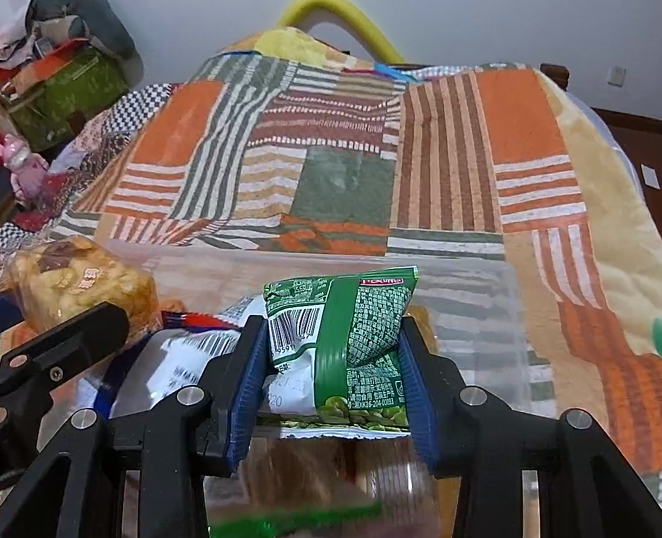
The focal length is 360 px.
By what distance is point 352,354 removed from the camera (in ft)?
0.340

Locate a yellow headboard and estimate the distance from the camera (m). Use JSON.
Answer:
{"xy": [342, 10], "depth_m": 1.082}

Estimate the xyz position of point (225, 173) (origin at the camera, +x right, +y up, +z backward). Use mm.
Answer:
(-140, 125, -455)

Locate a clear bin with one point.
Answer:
(515,320)

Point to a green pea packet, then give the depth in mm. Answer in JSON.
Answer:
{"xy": [344, 338], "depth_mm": 107}

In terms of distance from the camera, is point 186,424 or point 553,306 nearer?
point 186,424

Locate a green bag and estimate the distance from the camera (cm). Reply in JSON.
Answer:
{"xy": [67, 90], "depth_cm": 105.9}

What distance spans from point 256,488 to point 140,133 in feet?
1.990

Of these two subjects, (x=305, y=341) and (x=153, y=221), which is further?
(x=153, y=221)

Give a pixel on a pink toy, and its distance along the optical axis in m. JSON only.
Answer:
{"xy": [24, 163], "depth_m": 0.711}

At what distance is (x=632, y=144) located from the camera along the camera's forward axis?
111.7 cm

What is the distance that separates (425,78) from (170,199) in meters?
0.455

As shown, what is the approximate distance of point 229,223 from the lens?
41.6 centimetres

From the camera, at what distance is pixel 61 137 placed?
1.163 metres

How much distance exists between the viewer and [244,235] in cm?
39.3

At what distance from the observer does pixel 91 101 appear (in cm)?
119.5

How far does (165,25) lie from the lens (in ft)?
3.894

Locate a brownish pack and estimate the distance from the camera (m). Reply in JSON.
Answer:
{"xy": [303, 480], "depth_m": 0.117}

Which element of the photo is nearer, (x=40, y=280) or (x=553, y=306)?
(x=40, y=280)

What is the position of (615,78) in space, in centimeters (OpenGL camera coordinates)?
(125.0, 79.3, -105.3)

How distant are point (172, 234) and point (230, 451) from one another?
0.403 m

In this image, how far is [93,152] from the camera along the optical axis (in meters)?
0.845

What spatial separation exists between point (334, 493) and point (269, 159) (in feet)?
1.282
